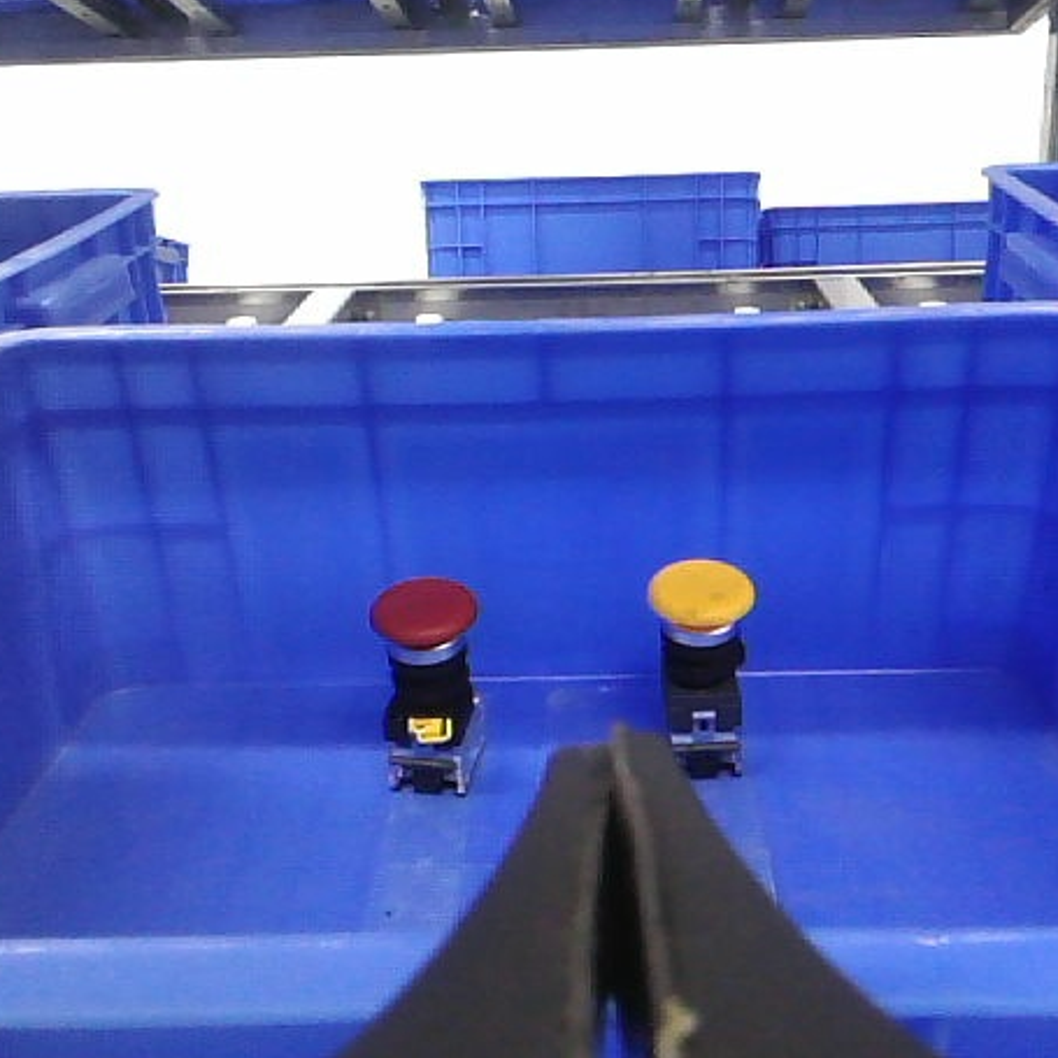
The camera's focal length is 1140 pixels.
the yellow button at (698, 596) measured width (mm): 38
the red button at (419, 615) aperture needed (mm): 39
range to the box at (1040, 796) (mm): 425
